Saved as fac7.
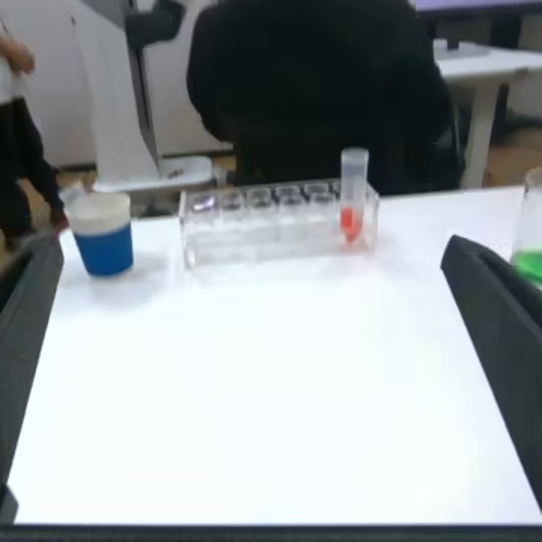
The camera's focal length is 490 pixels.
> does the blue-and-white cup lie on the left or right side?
left
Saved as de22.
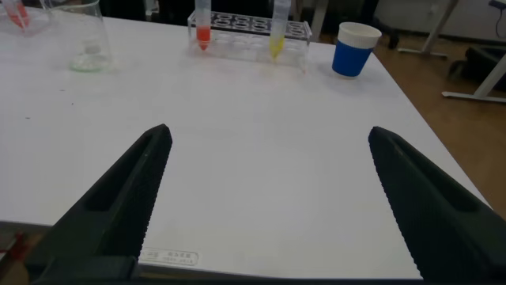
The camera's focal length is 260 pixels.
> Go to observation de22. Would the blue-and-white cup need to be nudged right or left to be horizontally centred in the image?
left
